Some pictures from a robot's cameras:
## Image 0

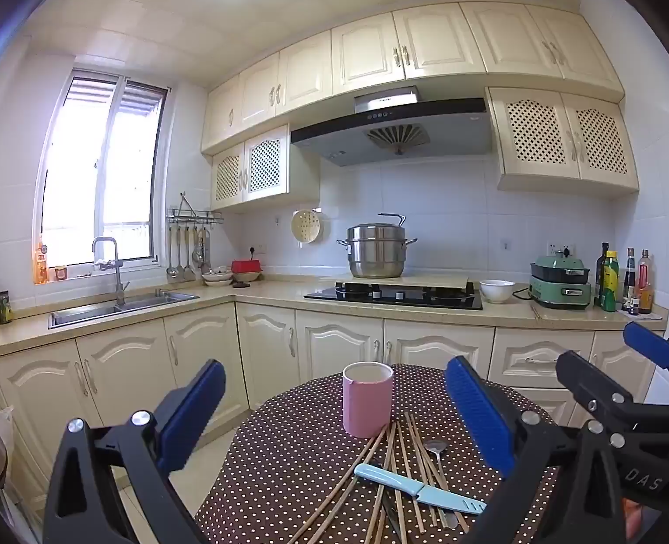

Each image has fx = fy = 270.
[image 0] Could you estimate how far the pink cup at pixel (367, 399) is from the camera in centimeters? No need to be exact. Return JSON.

{"value_cm": 37}

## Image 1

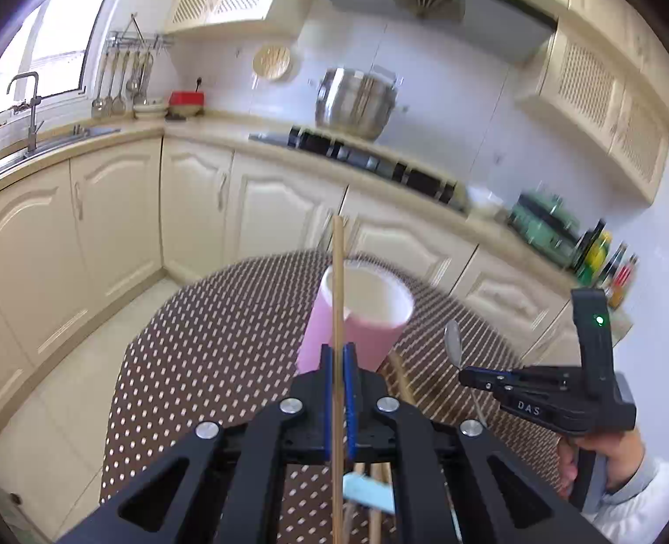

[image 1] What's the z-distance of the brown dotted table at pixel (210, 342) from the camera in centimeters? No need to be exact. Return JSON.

{"value_cm": 25}

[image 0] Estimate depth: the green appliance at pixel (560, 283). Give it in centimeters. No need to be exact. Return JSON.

{"value_cm": 72}

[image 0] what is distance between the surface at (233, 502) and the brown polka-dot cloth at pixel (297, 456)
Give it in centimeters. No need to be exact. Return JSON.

{"value_cm": 13}

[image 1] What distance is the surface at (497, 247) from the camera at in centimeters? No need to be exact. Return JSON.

{"value_cm": 66}

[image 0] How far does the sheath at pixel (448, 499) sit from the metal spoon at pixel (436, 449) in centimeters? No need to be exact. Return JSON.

{"value_cm": 11}

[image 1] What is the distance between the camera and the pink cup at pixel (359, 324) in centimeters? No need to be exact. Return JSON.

{"value_cm": 19}

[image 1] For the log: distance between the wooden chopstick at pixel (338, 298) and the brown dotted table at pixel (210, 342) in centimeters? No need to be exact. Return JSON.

{"value_cm": 19}

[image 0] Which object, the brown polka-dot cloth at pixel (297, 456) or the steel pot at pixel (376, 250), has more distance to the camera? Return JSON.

{"value": "steel pot"}

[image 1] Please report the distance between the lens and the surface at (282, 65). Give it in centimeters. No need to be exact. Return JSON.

{"value_cm": 105}

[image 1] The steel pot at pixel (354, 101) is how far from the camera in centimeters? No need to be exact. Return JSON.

{"value_cm": 78}

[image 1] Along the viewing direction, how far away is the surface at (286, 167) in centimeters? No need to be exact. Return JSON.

{"value_cm": 76}

